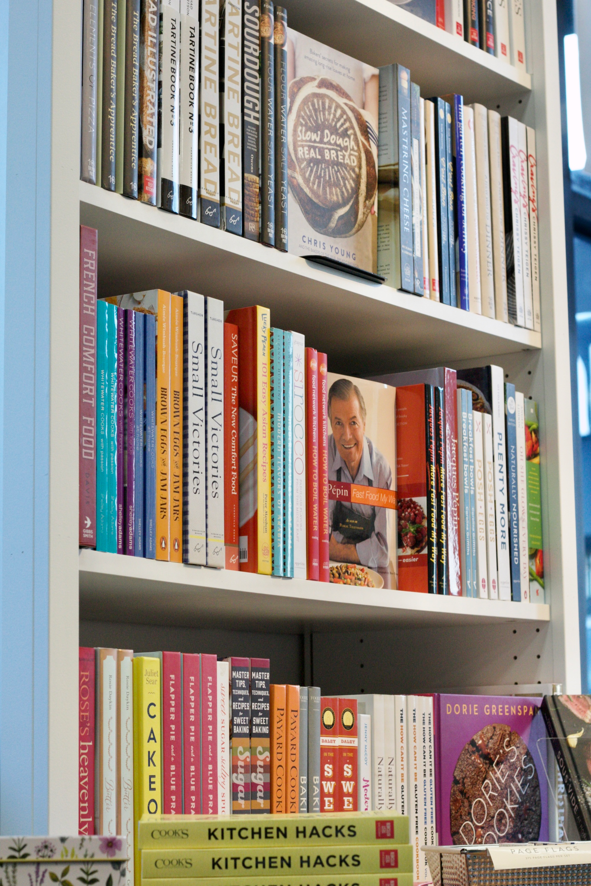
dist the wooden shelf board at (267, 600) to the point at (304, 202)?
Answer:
approximately 48 centimeters
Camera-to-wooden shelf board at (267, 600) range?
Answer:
approximately 202 centimeters
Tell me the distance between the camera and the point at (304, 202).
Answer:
approximately 210 centimeters
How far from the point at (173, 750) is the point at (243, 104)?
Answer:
approximately 74 centimeters
